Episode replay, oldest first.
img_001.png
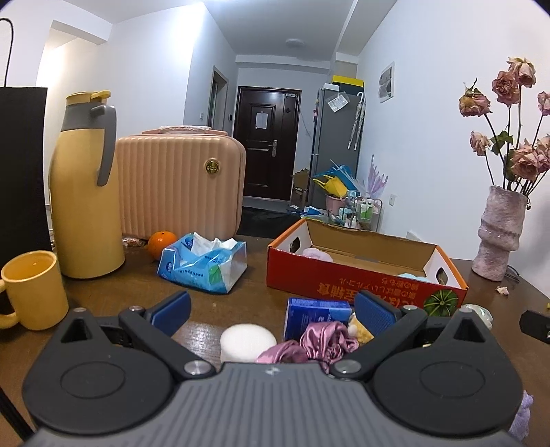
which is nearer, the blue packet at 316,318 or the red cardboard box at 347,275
the blue packet

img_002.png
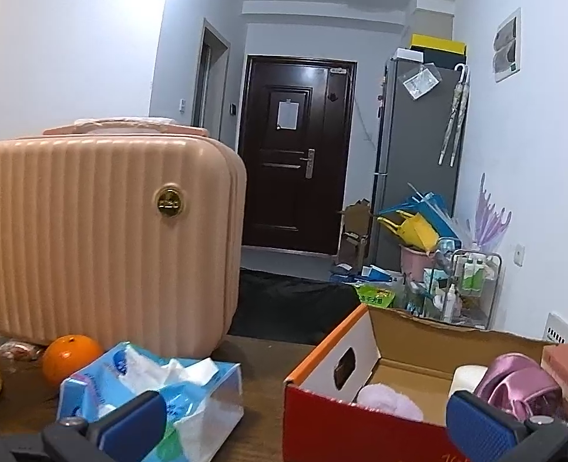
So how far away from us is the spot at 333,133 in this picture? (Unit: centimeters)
462.3 cm

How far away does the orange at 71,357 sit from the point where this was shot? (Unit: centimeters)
34.6 cm

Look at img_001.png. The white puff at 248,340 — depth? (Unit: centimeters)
24.3 cm

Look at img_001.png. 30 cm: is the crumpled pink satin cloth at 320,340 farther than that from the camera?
no

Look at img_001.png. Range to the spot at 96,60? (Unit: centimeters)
218.6 cm

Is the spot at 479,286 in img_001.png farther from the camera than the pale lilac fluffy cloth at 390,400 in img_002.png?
yes

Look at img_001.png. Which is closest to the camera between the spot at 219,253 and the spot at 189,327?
the spot at 189,327

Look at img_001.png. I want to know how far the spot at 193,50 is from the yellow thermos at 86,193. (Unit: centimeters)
274.5 cm

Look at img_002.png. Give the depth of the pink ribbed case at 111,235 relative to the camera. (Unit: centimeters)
39.6 cm

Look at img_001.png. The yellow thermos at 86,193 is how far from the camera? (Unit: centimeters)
31.6 cm

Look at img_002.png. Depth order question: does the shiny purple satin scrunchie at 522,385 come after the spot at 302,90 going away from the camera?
no

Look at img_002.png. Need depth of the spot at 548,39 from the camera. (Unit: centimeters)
145.1 cm

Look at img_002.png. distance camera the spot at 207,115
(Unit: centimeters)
393.6 cm

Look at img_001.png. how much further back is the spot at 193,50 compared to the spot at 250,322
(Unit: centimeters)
188.0 cm

